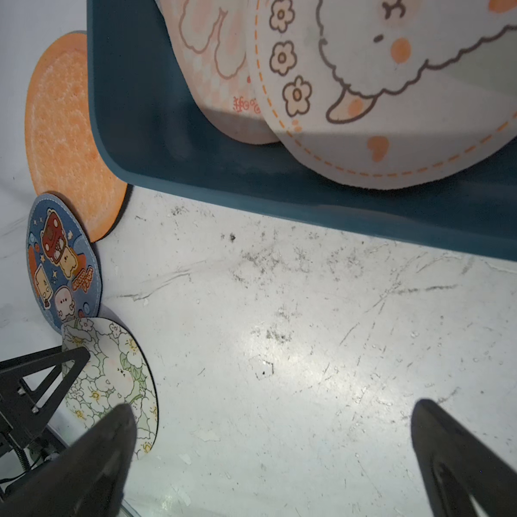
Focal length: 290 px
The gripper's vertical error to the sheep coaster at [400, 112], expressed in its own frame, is 82 millimeters up.
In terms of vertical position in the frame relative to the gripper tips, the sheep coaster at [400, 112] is further up.
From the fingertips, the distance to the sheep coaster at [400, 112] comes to 161 millimeters.
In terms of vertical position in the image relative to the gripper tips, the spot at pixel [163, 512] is further down.
